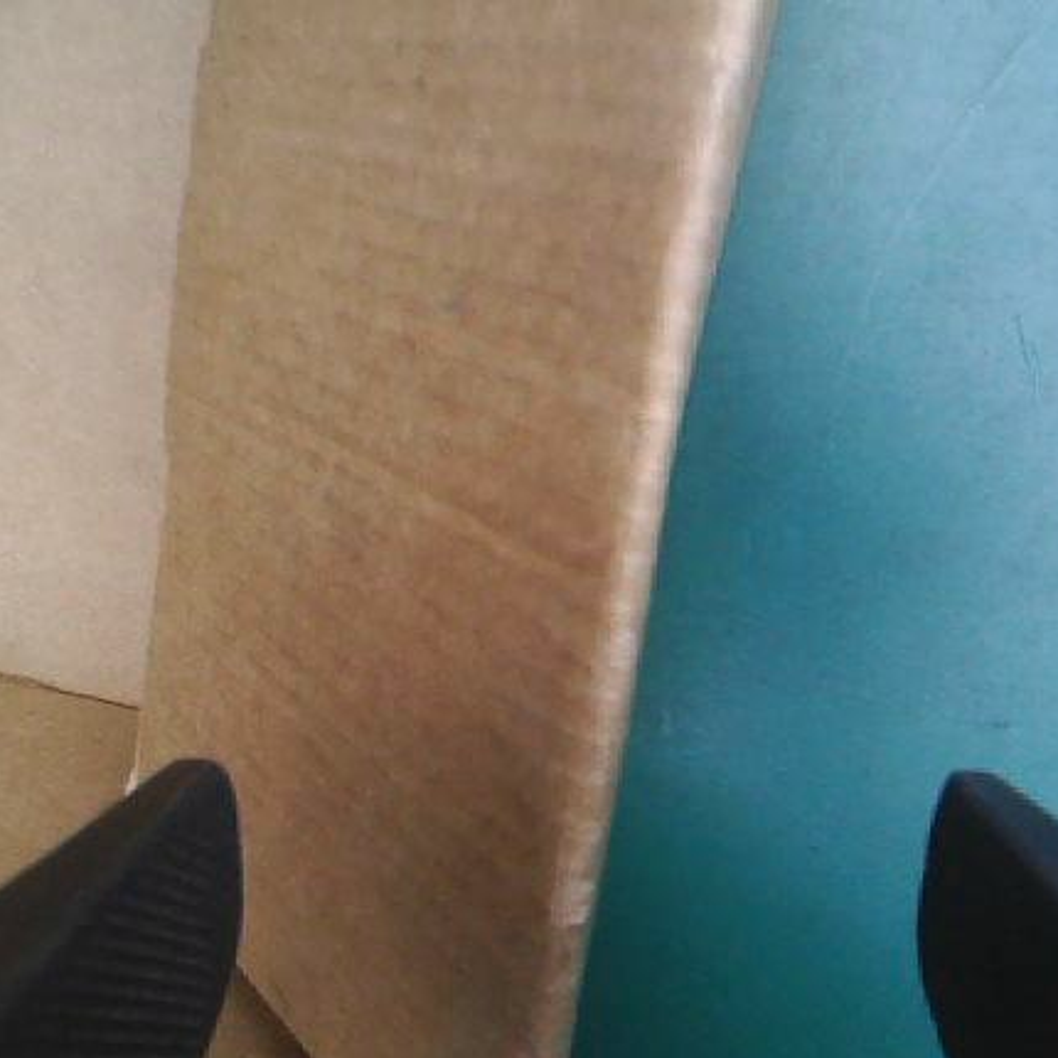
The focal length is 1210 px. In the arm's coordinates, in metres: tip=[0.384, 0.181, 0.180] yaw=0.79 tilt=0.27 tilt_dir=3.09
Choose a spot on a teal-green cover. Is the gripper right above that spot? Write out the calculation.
Teal-green cover: pixel (1017, 493)
Where the gripper would land: (581, 852)
Offset right in the picture: about 0.057 m
Offset up in the picture: about 0.027 m
Picture right, in the arm's axes = (cos(yaw), sin(yaw)) = (cos(0.79), sin(0.79)) = (0.704, 0.710)
Picture up, in the arm's axes = (-sin(yaw), cos(yaw)) = (-0.710, 0.704)
Move = offset right * picture right + offset up * picture up = 0.057 * (0.704, 0.710) + 0.027 * (-0.710, 0.704) = (0.021, 0.059) m
New position = tip + move = (0.384, 0.181) + (0.021, 0.059) = (0.405, 0.240) m
Distance to move = sqrt(0.021^2 + 0.059^2) = 0.063 m
Lined up (within 0.02 m)? 0.063 >= 0.02, so no
